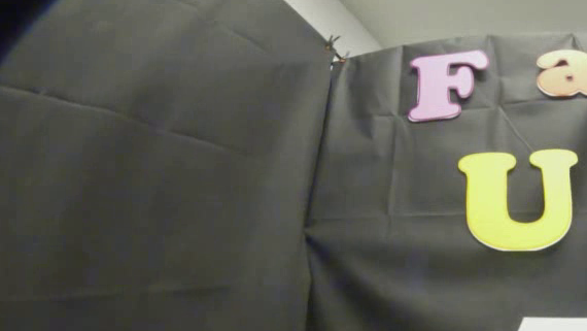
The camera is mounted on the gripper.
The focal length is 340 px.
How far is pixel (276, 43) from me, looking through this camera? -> Approximately 1.143 m.
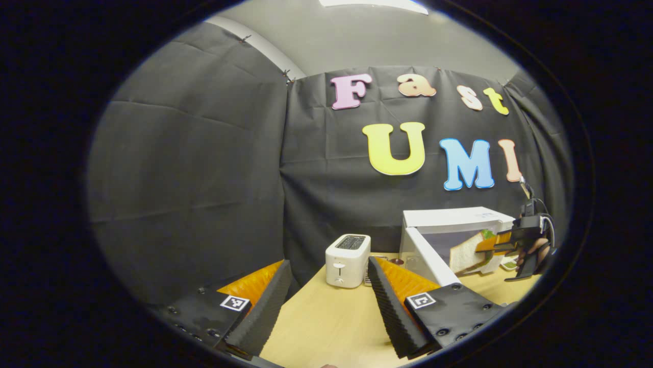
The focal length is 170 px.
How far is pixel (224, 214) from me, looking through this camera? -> Approximately 0.570 m.
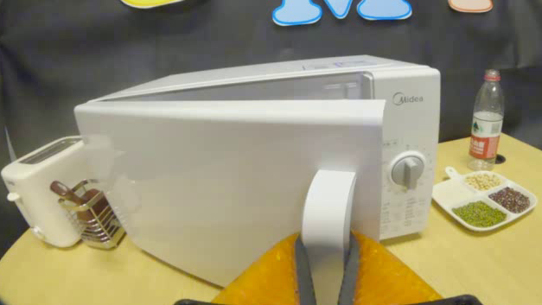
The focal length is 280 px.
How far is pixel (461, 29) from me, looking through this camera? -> Approximately 0.557 m.
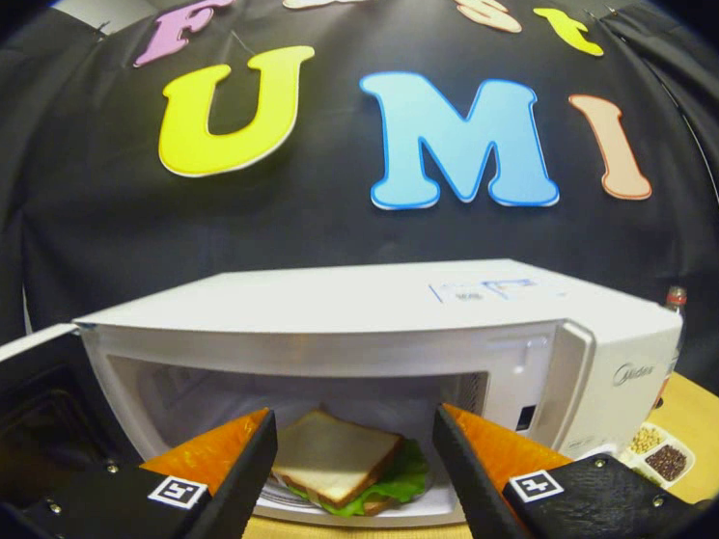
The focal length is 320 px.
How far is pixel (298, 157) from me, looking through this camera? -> Approximately 0.474 m.
